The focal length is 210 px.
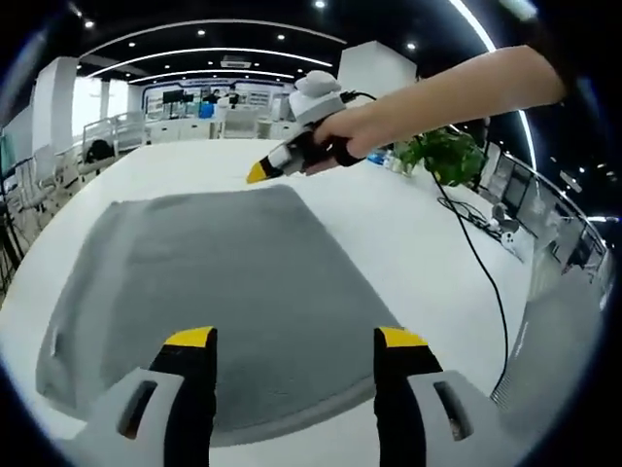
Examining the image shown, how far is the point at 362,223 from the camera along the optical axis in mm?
353

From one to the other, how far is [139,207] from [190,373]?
34.0 cm

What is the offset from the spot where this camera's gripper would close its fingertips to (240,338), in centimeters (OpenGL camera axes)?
(-4.8, -3.1, -2.2)

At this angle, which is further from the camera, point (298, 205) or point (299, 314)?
point (298, 205)

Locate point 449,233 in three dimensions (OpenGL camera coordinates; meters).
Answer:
(0.354, 0.009, -0.410)

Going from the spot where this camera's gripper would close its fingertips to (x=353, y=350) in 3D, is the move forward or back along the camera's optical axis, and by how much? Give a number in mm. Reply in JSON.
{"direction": "forward", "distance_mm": 29}

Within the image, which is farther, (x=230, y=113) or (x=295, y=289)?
(x=230, y=113)

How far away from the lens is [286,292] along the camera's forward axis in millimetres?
198

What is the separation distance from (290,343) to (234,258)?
11.7 cm

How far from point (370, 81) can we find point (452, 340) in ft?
12.330

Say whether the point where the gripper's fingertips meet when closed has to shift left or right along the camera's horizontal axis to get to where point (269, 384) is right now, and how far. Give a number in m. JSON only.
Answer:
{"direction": "left", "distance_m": 0.022}

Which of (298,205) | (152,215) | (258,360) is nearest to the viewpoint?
(258,360)

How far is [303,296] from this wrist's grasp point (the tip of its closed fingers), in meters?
0.073

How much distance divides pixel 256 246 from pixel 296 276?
67mm

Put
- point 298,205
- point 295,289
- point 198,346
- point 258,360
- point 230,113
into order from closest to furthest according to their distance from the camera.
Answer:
point 198,346 → point 258,360 → point 295,289 → point 298,205 → point 230,113

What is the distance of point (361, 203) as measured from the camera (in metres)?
0.429

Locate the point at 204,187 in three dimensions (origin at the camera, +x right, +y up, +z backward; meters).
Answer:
(-0.201, 0.100, -0.376)

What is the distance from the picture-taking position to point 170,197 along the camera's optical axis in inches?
12.29

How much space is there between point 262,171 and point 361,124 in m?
0.167

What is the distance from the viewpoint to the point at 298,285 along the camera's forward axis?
0.681 feet

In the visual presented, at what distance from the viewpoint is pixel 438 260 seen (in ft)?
0.981

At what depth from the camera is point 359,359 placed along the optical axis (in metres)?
0.146

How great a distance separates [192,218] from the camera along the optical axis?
0.276m

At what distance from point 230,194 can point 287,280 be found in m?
0.230

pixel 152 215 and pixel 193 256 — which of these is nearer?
pixel 193 256

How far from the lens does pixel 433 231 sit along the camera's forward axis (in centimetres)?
39.5

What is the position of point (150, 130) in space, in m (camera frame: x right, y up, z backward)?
(-1.933, 1.329, -1.793)
